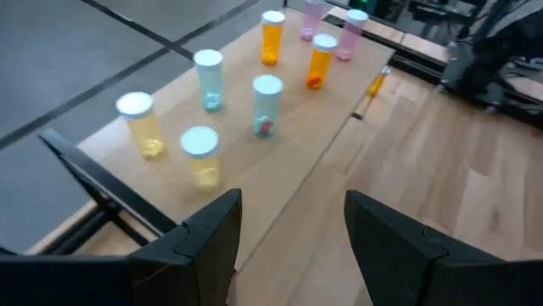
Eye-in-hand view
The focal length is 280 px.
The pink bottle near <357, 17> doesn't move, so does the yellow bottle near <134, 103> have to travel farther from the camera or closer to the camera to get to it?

farther

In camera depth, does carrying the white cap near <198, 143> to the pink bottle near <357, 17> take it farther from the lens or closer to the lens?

farther

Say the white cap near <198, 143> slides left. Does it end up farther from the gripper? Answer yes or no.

yes

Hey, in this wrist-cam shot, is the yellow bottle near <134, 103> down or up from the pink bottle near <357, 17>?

down

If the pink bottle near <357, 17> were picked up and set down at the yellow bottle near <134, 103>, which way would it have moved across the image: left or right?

left

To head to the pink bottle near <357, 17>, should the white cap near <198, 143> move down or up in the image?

up

